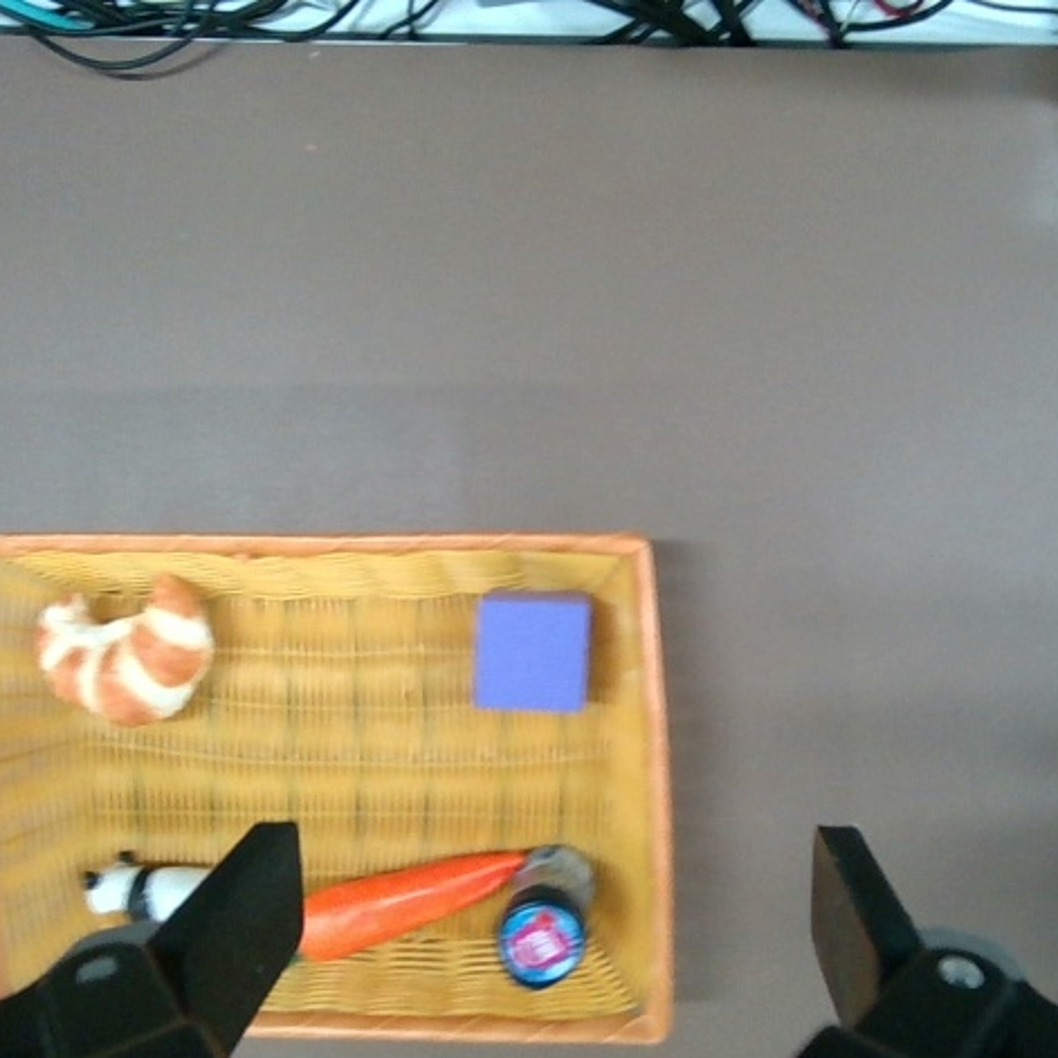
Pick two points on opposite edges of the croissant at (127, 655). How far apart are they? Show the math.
True span ≈ 9.6 cm
Opposite edges: (46, 675), (212, 635)
Span in pixels = √((212 − 46)² + (675 − 635)²) = 171 px
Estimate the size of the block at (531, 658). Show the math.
True span ≈ 6.2 cm
Opposite edges: (530, 708), (534, 593)
Span in pixels = √((534 − 530)² + (708 − 593)²) = 115 px
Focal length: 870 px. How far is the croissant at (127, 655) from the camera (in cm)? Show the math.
Depth = focal length × true span / span in pixels = 870 × 9.6 / 171 = 48.8 cm
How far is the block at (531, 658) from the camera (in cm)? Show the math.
Depth = focal length × true span / span in pixels = 870 × 6.2 / 115 = 46.9 cm
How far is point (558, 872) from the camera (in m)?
0.498
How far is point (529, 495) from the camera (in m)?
0.543
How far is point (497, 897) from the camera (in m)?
0.529
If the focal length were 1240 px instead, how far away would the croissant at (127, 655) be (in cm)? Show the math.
Depth = focal length × true span / span in pixels = 1240 × 9.6 / 171 = 69.6 cm
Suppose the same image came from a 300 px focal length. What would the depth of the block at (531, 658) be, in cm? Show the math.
Depth = focal length × true span / span in pixels = 300 × 6.2 / 115 = 16.2 cm
